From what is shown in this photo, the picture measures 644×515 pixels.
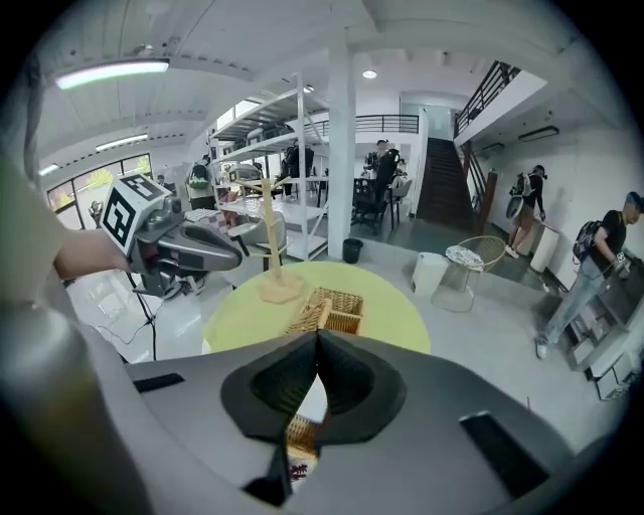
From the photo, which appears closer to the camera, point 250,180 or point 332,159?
point 332,159

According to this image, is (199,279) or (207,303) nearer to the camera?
(207,303)

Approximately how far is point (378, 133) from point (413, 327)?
7232mm

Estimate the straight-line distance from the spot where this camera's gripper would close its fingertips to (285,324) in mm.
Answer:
314

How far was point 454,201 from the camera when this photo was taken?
280.0cm

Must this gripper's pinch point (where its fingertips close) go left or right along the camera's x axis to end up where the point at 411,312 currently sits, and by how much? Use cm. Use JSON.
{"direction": "right", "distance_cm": 28.2}

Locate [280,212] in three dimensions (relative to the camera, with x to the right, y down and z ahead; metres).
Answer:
(-0.313, -0.318, 1.132)

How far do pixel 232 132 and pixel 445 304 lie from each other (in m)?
3.600

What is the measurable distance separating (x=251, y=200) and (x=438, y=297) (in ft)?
10.648

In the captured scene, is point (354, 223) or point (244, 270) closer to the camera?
point (244, 270)

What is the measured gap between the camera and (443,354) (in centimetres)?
85.5

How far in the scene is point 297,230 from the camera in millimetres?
2590

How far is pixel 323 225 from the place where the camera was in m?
2.632

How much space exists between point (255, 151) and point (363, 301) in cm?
221.9

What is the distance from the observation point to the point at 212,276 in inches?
66.66

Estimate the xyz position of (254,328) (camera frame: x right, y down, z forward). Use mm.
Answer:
(-176, 198, 360)

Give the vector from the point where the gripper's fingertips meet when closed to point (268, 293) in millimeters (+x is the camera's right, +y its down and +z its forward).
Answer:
(-162, 74, 359)

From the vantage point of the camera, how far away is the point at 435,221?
275.7cm

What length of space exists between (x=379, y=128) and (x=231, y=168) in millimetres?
6218

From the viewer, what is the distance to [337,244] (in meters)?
1.993

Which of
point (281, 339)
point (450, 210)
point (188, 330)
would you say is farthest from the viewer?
point (450, 210)

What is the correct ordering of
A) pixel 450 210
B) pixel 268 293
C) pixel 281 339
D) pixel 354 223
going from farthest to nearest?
pixel 450 210 > pixel 354 223 > pixel 268 293 > pixel 281 339

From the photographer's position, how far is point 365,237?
1963mm

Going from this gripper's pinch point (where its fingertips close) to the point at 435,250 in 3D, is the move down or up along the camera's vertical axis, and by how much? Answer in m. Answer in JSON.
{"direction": "up", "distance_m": 0.088}

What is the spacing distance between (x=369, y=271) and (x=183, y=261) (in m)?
1.870

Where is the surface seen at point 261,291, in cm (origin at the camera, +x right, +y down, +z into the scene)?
(-19.7, 12.4, 47.6)

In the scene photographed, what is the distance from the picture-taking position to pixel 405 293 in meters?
1.477
